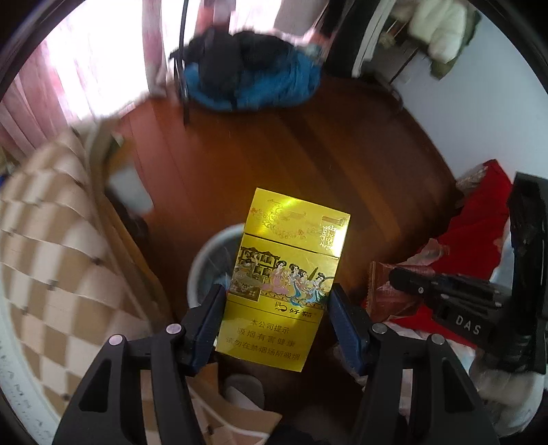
will need to grip the yellow wrapper @ (280,286), how wide is it
The estimated width of the yellow wrapper @ (280,286) is 2.0 inches.
Need depth of the yellow wrapper @ (280,286) from the camera.
The range from the camera to the yellow wrapper @ (280,286) is 4.2 inches.
